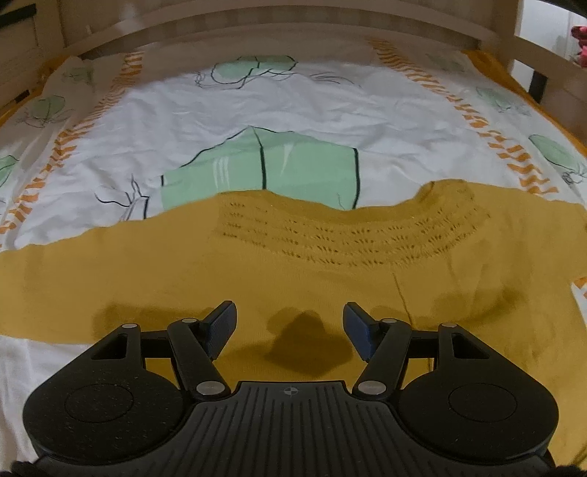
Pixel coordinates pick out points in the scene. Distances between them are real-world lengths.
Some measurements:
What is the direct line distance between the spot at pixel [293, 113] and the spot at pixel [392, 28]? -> 0.822 m
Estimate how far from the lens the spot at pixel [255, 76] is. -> 0.518 m
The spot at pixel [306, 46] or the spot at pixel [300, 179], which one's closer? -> The spot at pixel [300, 179]
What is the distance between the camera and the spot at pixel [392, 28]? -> 0.744 m
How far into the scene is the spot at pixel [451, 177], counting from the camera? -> 0.282 m
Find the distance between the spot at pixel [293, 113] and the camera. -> 0.387 m
